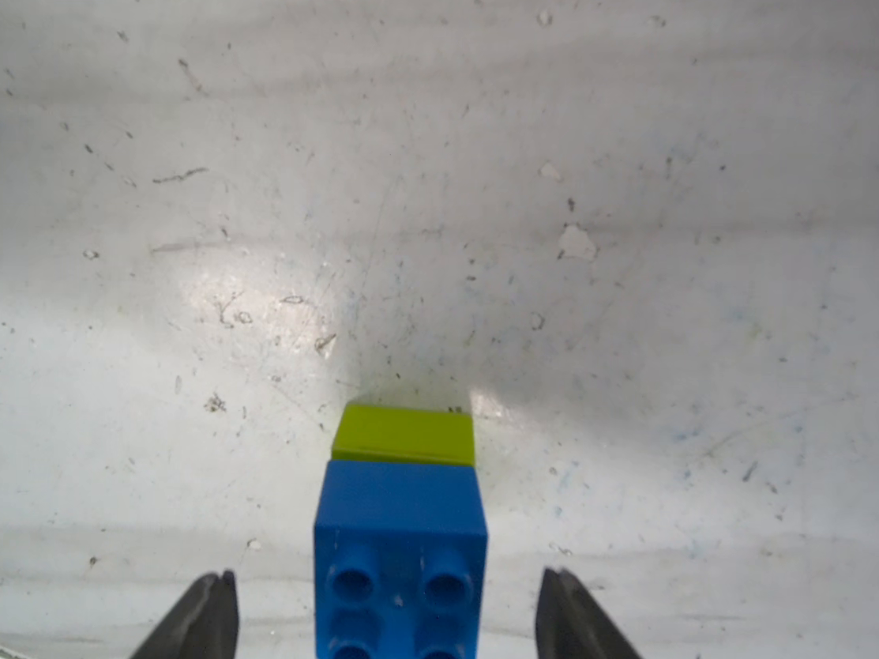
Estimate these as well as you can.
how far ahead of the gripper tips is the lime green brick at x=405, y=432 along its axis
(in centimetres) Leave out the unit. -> 3.4
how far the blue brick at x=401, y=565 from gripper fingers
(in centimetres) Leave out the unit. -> 0.6
